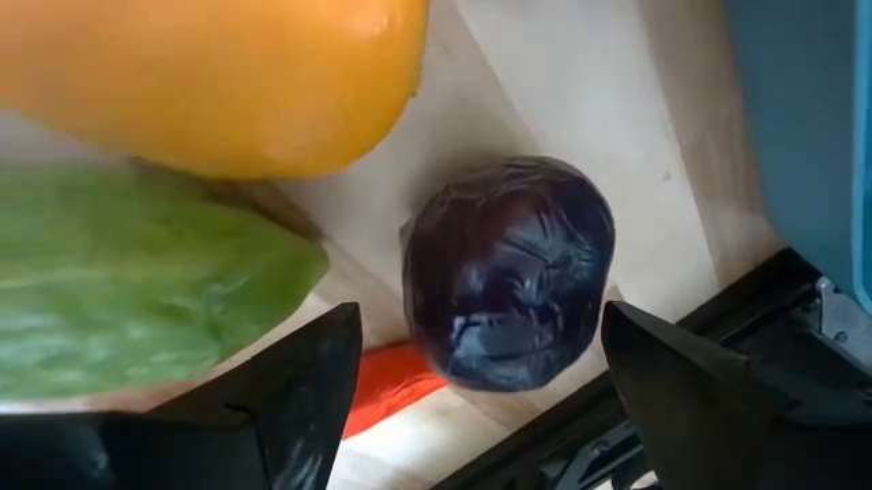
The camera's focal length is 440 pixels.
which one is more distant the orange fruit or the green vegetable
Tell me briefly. the green vegetable
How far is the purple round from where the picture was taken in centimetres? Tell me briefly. 10.6 cm.
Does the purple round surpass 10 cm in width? nope
